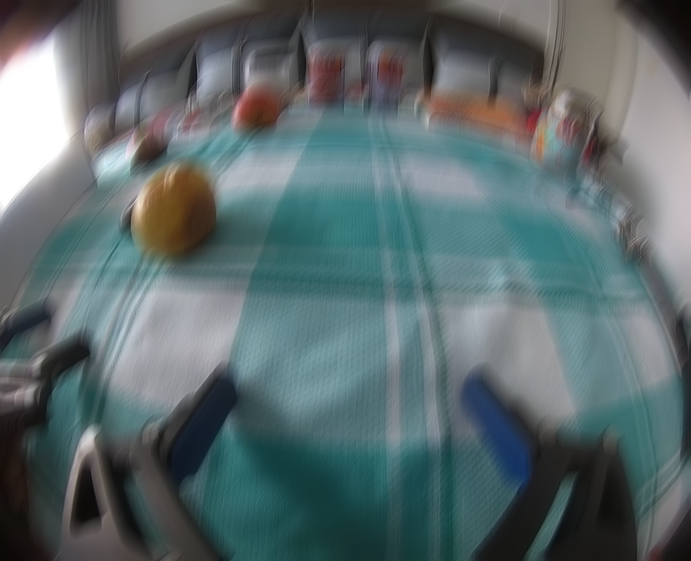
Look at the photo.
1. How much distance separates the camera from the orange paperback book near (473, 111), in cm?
35.7
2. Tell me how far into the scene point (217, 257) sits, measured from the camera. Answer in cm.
15.5
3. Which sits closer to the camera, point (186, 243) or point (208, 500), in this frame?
point (208, 500)
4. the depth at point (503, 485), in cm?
7.7
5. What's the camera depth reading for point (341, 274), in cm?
14.6
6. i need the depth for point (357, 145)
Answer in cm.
26.4
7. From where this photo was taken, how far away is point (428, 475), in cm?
8.4
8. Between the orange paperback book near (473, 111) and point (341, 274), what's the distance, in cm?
45.0
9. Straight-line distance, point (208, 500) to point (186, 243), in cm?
14.4
